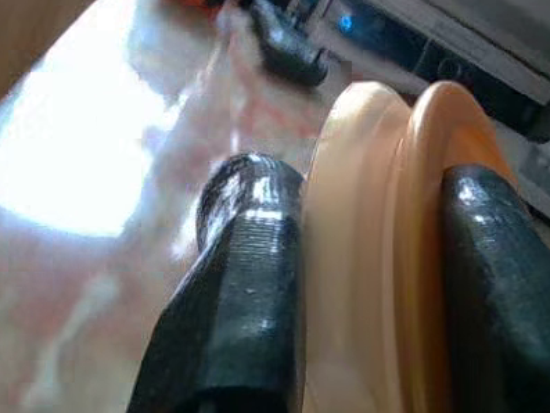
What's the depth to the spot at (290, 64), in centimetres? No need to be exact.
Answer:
64 cm
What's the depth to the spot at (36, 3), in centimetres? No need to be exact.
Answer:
104 cm
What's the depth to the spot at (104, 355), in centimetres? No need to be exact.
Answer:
24 cm
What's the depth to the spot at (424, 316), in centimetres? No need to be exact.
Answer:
7 cm
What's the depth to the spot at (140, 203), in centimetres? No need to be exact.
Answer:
32 cm
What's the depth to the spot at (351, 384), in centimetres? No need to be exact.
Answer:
8 cm
